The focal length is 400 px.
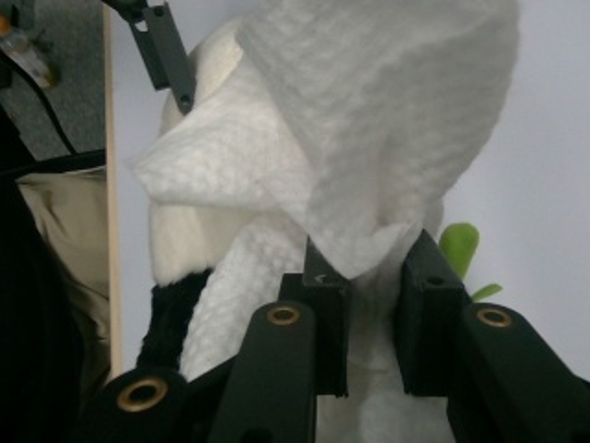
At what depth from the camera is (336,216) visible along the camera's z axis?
7.7 centimetres

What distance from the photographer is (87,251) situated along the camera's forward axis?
0.355 metres

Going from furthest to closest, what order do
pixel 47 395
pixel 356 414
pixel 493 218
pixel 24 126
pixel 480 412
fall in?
1. pixel 24 126
2. pixel 47 395
3. pixel 493 218
4. pixel 356 414
5. pixel 480 412

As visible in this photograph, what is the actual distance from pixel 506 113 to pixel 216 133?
26.1cm

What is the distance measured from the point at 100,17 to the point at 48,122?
1.229 feet

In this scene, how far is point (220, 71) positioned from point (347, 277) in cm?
13.2

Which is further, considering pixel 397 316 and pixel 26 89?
pixel 26 89

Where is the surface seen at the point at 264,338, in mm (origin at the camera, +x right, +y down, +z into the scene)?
(-5, 19, 65)

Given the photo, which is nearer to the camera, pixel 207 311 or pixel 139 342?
pixel 207 311

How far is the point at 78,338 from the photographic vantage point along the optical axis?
34.0 cm

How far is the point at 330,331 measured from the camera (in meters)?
0.077

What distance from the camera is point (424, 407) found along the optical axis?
3.29 inches

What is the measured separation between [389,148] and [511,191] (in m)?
0.231

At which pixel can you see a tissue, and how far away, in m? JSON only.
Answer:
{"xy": [367, 119], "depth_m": 0.071}

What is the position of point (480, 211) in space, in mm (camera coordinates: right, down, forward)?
(124, -7, 259)

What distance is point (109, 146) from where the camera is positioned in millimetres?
286

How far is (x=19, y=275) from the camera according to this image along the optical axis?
323 mm

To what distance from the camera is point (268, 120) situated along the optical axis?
0.319 feet
